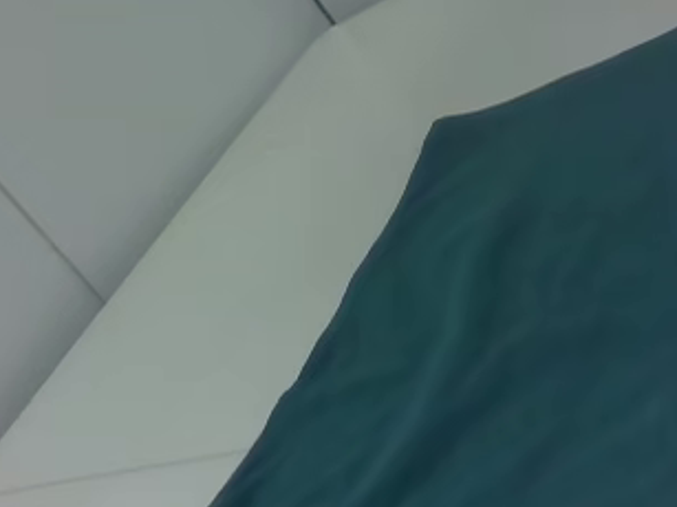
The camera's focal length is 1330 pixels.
**Is the shirt at (594, 466) or the spot at pixel (380, 153) the nearer one?**
The shirt at (594, 466).

**What's the as-the-crow-flies distance from the shirt at (594, 466) to the spot at pixel (479, 117)?**
Roughly 351 mm.

**how far is the spot at pixel (307, 375) from the spot at pixel (380, 153) in real life**
Roughly 255 mm.

**From where this photo was taken, how far away is the spot at pixel (307, 375)?**
Roughly 689 mm.

**which is deeper the spot at pixel (89, 336) or the spot at pixel (479, 117)**
The spot at pixel (89, 336).

**The spot at pixel (91, 298) and the spot at pixel (625, 358): which one is nearer to the camera?**
The spot at pixel (625, 358).

**is the camera less than 300 mm away from the spot at pixel (195, 446)
True or false?**
False.

**Now find how far the spot at pixel (89, 336) is from the spot at pixel (91, 298).**
Roughly 73 mm.

